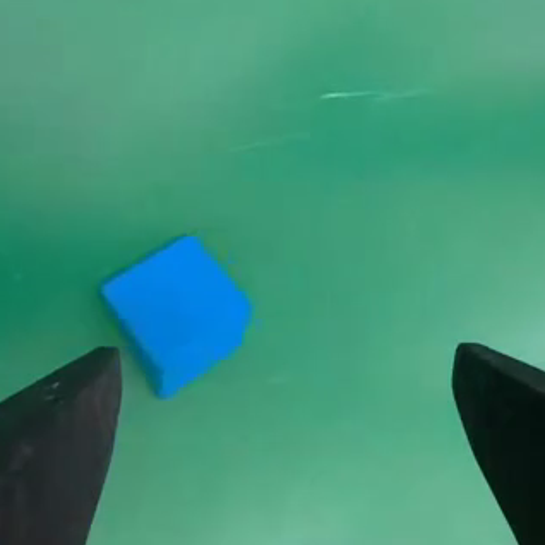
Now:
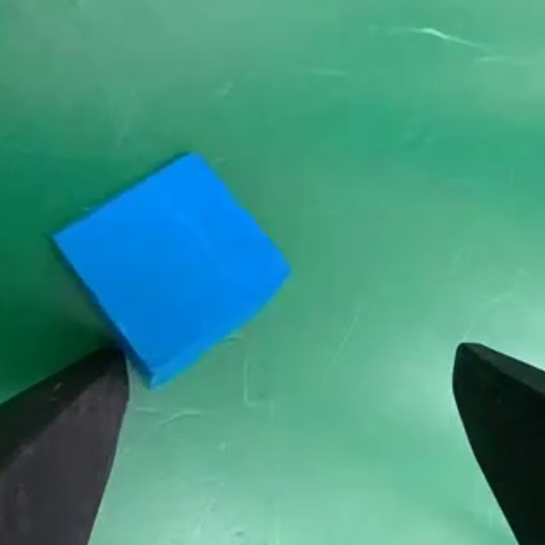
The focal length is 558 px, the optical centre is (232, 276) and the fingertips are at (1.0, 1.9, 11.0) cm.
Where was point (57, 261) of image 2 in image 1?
[103, 303]
